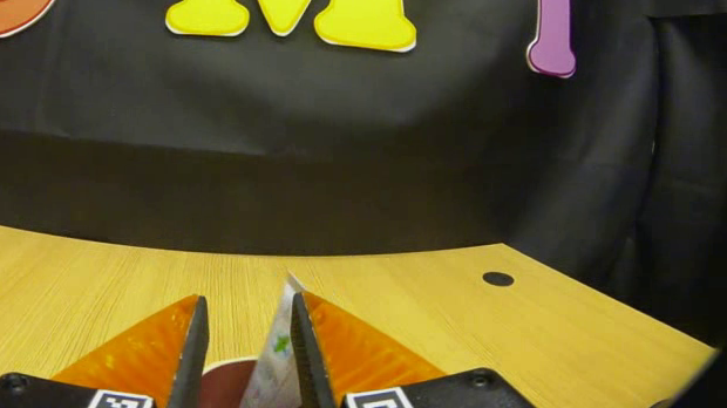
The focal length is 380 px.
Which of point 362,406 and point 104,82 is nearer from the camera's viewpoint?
point 362,406

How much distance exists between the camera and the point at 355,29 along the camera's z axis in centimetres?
45.5

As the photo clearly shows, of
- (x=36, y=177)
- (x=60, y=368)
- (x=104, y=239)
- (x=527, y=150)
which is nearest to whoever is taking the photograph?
(x=60, y=368)

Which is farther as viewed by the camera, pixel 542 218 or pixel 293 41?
pixel 542 218

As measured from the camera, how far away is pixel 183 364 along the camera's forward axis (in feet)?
0.306

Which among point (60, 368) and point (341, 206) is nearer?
point (60, 368)

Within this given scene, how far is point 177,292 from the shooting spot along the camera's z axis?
0.374 metres

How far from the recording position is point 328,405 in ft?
0.267

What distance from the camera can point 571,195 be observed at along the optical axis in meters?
0.648

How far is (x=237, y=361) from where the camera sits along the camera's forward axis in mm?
185

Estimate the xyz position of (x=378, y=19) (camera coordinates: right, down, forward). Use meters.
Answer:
(0.035, -0.282, 0.460)

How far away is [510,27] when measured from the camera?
522 mm

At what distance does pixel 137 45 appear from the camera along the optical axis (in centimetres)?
36.8

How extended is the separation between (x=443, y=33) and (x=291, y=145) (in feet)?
0.970

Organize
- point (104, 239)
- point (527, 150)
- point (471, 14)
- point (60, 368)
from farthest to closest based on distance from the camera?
1. point (527, 150)
2. point (471, 14)
3. point (104, 239)
4. point (60, 368)

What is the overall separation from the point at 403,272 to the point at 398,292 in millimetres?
66

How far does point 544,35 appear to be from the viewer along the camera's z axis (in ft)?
1.763

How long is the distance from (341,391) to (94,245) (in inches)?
19.03

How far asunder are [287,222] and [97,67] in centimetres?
35.7

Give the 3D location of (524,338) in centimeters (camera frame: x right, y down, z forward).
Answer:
(19.4, 17.5, 37.7)

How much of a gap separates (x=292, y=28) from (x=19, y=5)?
0.400 meters

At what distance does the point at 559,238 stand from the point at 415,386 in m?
0.704

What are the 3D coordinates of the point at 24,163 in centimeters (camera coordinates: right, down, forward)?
(-44.7, -4.4, 34.8)
